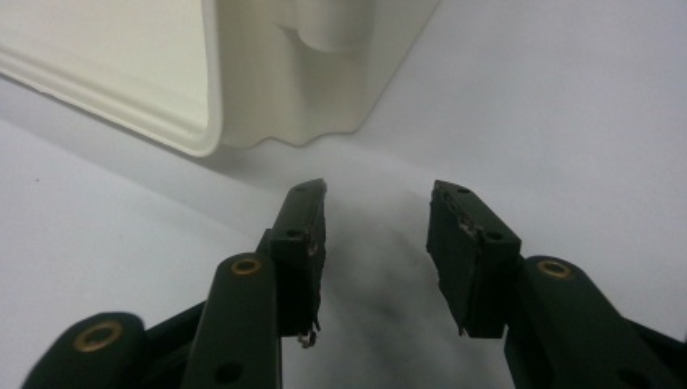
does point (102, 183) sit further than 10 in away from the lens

Nope

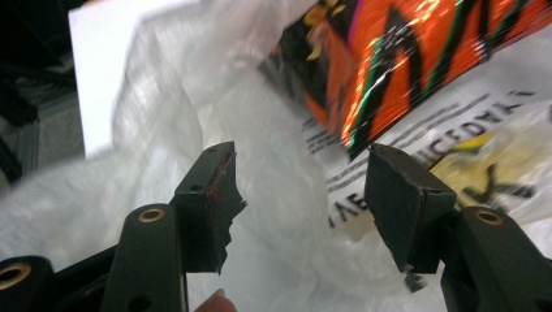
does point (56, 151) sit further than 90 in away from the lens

Nope

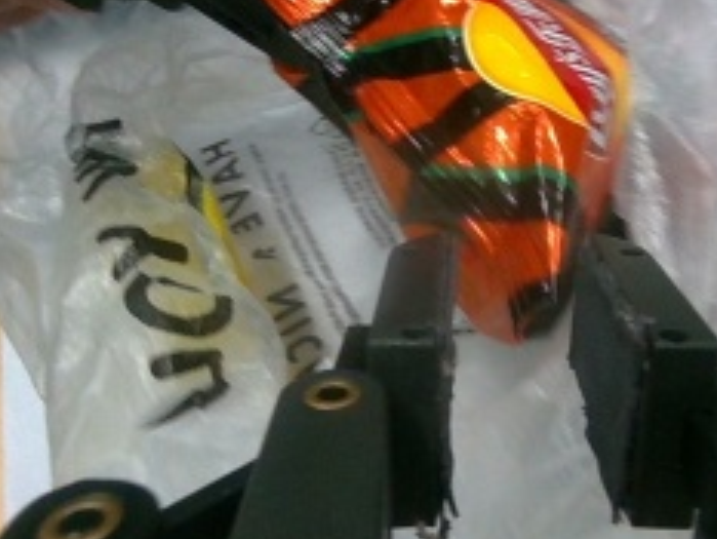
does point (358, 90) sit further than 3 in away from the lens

Yep

